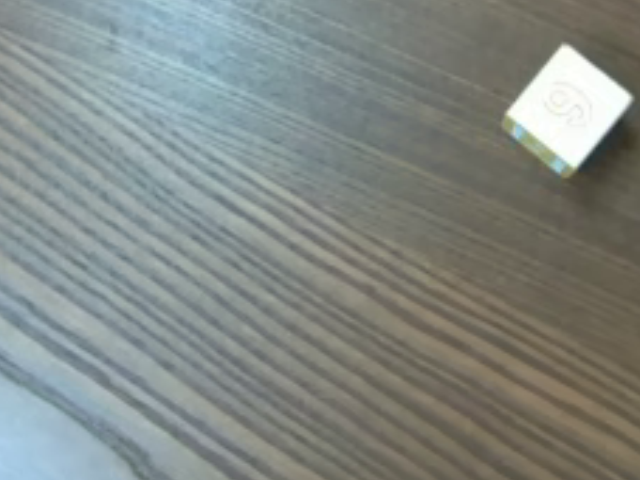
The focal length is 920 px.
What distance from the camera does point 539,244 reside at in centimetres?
32.1

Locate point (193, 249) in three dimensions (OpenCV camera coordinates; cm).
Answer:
(-4.6, 0.4, 33.9)

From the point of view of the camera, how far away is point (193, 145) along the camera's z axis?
1.117ft

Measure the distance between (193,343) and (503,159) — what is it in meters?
0.130

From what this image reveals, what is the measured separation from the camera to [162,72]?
13.51 inches

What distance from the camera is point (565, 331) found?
12.54 inches

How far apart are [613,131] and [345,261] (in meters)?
0.106

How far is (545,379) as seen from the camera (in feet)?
1.046

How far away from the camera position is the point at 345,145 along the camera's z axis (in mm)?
332

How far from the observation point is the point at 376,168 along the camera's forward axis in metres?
0.330

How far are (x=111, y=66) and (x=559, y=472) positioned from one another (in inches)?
8.65

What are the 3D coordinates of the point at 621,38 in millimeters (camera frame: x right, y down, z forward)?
(108, -72, 320)

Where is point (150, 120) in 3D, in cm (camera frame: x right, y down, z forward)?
(-6.1, -4.4, 34.3)

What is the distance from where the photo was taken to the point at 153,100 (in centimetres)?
34.3

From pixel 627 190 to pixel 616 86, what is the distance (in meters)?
0.044

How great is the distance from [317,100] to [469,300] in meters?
0.091

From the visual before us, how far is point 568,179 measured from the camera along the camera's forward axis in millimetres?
320

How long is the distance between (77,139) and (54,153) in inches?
0.40
